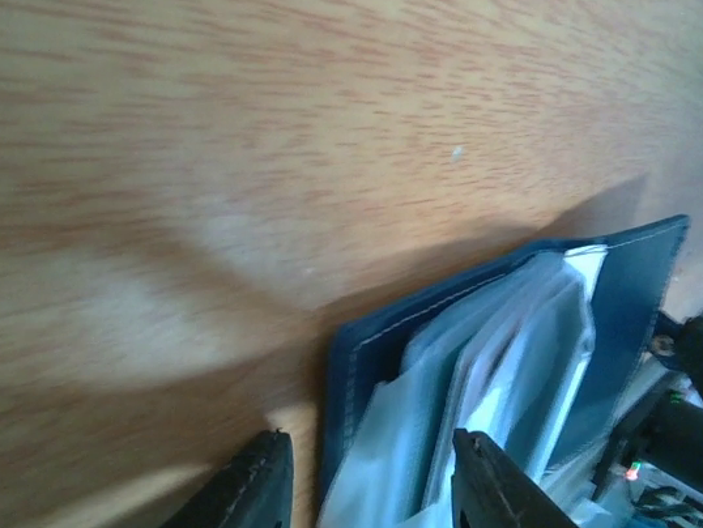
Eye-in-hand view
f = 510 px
Say the depth of the spot at pixel 670,94. Report lengths in cm. Use a full sentence.
=> The depth of the spot at pixel 670,94 is 17.4 centimetres.
what depth is the spot at pixel 642,26 at
Report lengths in cm. Use a full sentence.
=> Seen from the camera, the spot at pixel 642,26 lies at a depth of 13.7 centimetres.
closest to cam between the spot at pixel 477,337 and the spot at pixel 572,92? Use a full sentence.
=> Comparing how far the spot at pixel 477,337 and the spot at pixel 572,92 are from the camera, the nearer is the spot at pixel 477,337.
